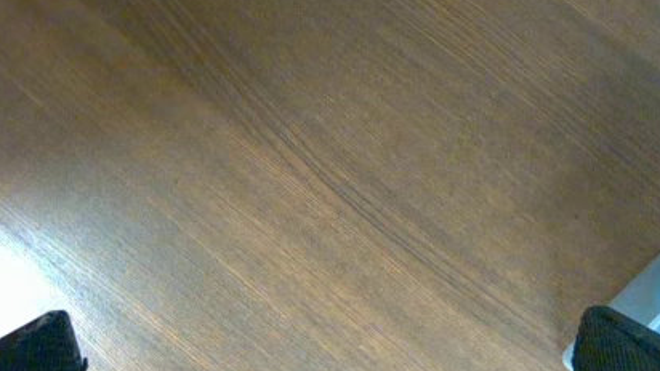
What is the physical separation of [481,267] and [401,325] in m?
0.084

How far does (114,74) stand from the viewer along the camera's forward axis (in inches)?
18.42

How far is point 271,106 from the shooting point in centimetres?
46.2

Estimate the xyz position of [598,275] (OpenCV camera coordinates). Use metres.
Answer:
(0.228, 0.077, 0.444)

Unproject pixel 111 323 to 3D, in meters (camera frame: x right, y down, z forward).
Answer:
(-0.188, 0.119, 0.455)

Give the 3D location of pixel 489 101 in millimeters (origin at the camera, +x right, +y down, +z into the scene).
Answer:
(141, -75, 456)

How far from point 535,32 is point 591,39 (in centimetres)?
5.0

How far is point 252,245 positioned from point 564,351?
0.278 meters

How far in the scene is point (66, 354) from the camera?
0.306 feet

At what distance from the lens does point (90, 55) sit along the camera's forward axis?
47.0 centimetres

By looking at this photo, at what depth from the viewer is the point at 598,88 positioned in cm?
45.3

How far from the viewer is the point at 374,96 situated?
459mm

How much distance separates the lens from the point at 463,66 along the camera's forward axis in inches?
18.04

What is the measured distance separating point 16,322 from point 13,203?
0.103 m

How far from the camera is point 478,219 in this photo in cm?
45.0

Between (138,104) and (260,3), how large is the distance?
0.143 m

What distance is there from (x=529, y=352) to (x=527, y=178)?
14.7 centimetres

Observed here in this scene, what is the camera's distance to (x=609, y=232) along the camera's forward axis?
1.461ft
